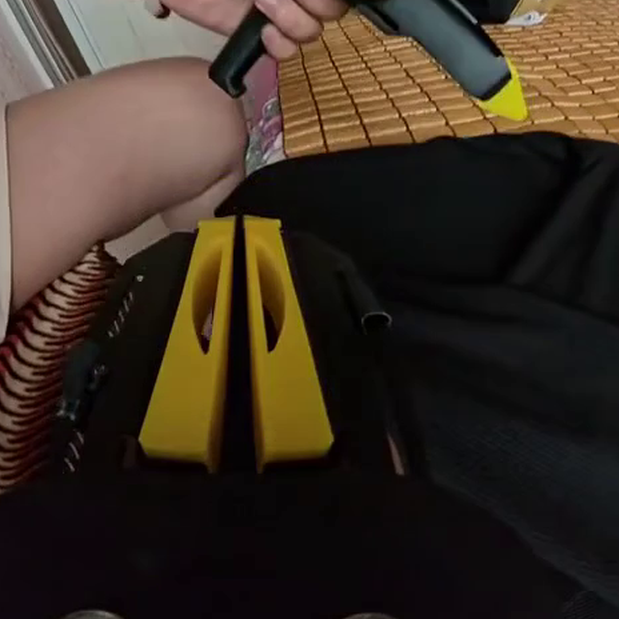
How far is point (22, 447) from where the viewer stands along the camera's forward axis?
19.1 cm

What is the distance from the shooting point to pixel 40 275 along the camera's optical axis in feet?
0.829

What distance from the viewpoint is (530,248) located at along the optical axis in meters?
0.200

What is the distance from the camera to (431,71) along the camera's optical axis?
35.4 centimetres

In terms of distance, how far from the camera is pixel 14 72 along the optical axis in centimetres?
83.1

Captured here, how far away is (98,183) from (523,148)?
34.2 cm

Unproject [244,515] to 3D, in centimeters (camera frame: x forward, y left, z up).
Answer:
(5.1, 0.8, -3.1)

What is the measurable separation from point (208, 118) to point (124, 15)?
1.070m

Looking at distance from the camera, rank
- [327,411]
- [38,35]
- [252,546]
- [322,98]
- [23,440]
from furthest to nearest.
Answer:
[38,35]
[322,98]
[23,440]
[327,411]
[252,546]

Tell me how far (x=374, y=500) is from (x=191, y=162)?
350 millimetres

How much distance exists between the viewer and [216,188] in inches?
15.12

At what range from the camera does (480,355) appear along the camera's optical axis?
0.172 m

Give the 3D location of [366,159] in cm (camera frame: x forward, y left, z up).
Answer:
(27.0, -4.6, 11.2)

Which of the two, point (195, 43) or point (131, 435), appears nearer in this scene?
point (131, 435)

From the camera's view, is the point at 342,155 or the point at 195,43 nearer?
the point at 342,155

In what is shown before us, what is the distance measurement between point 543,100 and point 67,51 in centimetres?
149.1

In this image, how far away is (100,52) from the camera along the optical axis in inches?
38.30

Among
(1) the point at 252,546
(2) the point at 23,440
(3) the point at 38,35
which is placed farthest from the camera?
(3) the point at 38,35

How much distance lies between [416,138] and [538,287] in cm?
17.4

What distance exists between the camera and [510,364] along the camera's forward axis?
167mm

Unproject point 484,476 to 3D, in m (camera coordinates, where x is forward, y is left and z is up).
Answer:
(0.146, -0.075, -0.072)

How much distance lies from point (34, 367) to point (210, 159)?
0.257 metres

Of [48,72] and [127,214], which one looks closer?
[127,214]
